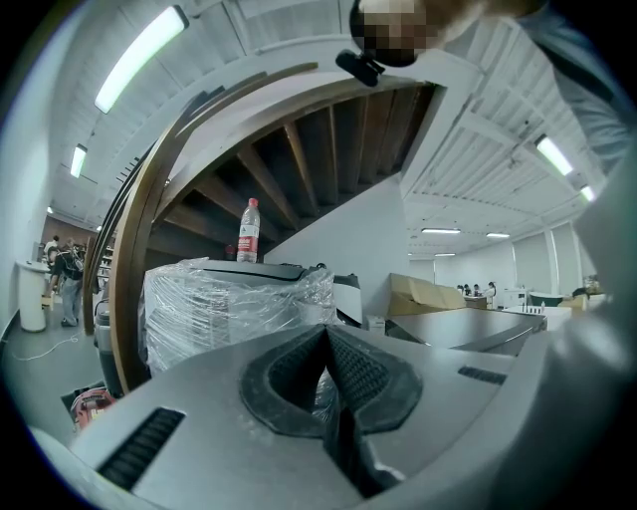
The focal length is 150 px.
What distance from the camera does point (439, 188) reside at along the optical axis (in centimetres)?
199.0

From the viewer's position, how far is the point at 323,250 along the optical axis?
1.641 meters

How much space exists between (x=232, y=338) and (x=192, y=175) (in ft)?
2.415

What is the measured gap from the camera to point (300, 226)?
5.493 feet

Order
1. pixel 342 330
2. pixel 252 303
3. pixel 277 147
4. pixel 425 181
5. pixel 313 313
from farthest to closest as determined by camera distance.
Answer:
pixel 425 181 > pixel 277 147 > pixel 313 313 > pixel 252 303 > pixel 342 330

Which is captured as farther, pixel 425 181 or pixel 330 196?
pixel 425 181

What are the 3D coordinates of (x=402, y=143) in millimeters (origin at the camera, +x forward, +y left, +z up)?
(1275, -870, 1167)

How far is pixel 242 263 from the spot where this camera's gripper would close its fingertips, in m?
0.325

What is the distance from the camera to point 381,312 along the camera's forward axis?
5.011 feet

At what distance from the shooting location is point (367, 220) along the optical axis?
5.425ft

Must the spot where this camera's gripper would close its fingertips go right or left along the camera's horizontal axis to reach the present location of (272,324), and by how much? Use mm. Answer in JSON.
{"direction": "left", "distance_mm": 112}

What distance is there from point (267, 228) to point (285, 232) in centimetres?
28.3

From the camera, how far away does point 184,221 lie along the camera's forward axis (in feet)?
2.320

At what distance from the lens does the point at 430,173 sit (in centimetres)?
171.2

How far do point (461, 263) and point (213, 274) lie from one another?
6948 mm

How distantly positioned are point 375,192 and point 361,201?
0.222m

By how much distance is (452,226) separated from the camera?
3.067m

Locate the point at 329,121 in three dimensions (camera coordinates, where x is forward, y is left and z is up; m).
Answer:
(0.676, -0.051, 0.737)

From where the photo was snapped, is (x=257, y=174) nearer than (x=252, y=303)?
No

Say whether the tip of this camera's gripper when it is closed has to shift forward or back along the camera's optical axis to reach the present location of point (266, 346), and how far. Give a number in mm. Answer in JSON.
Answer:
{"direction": "back", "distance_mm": 35}

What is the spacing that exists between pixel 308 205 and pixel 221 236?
81.7 centimetres

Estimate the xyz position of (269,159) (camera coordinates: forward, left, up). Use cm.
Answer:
(81.1, 31.6, 57.6)

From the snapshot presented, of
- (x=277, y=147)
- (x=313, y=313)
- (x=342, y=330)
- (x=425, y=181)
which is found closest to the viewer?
(x=342, y=330)

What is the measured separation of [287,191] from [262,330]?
111.3 centimetres

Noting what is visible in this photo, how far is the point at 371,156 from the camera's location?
1239mm

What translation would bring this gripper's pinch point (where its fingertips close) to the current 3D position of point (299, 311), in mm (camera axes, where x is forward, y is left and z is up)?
(210, 56, -75)

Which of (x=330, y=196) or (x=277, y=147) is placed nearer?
(x=277, y=147)
